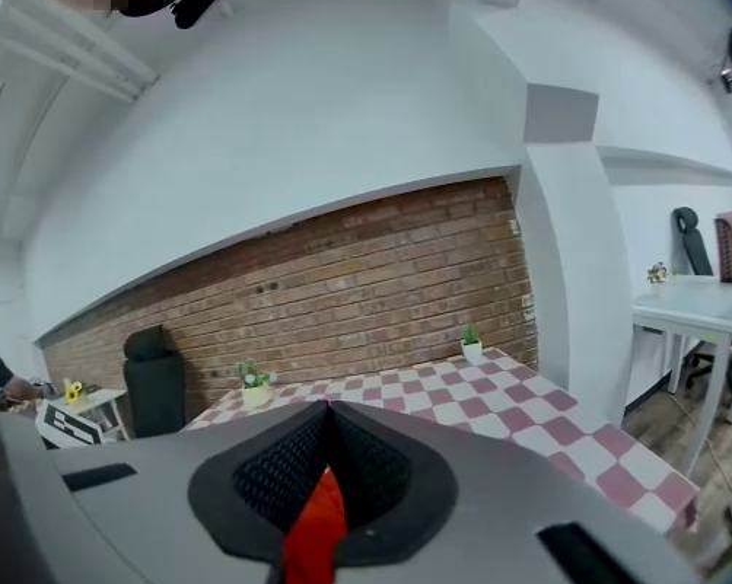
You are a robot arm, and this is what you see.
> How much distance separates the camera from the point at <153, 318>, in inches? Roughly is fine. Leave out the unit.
36
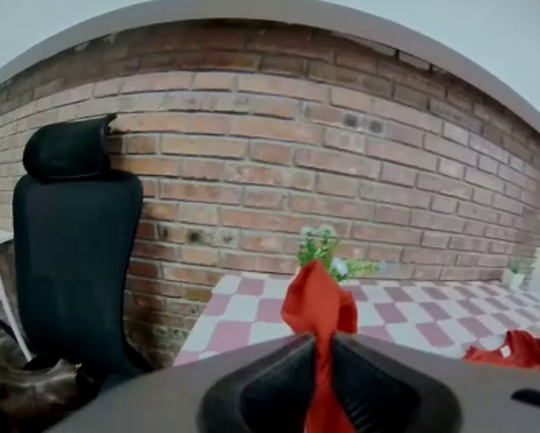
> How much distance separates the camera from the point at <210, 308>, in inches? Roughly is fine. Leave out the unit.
16
